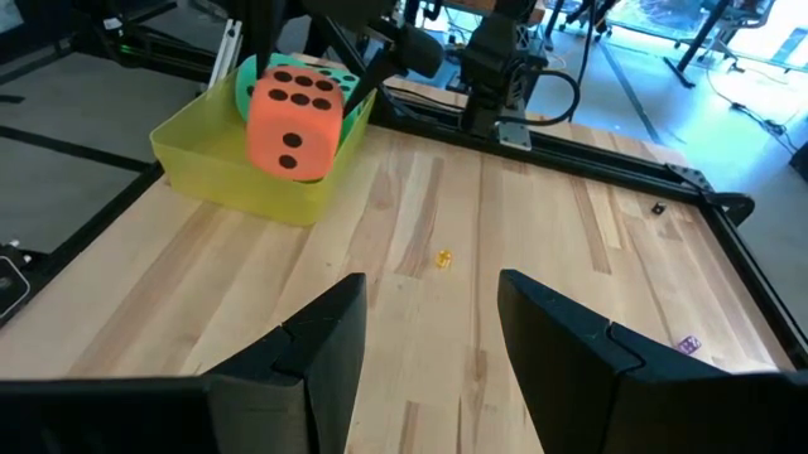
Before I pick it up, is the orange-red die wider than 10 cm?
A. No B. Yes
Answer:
A
